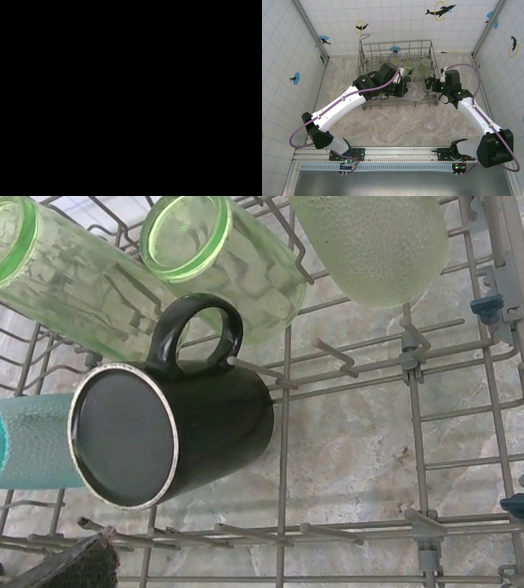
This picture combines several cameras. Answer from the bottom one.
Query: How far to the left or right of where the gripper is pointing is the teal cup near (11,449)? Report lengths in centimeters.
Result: Left: 19.5 cm
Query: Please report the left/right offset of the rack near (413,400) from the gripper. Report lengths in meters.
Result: Right: 0.053 m
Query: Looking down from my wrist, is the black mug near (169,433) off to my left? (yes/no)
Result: Yes
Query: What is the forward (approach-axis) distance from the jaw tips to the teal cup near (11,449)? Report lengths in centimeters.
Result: Around 15.7 cm
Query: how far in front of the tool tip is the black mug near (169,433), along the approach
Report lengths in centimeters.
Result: Around 11.6 cm
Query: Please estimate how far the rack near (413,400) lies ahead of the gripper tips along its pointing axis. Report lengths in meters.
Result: Around 0.162 m
